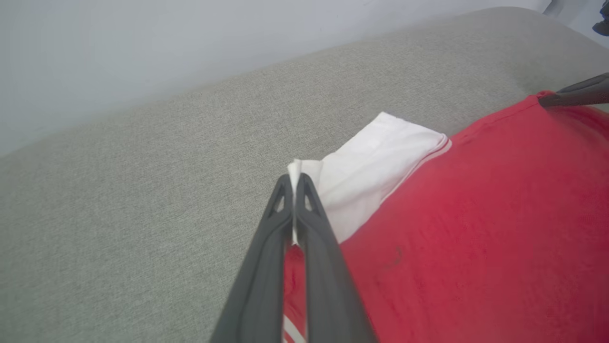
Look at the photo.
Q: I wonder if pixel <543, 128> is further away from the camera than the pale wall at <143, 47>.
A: no
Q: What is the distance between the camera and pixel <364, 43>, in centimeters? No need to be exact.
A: 39 centimeters
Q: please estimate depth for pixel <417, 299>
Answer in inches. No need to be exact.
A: 7 inches
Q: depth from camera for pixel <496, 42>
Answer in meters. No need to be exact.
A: 0.38 meters
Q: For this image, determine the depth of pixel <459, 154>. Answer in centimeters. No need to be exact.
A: 25 centimeters
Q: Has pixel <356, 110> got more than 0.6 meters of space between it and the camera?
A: no
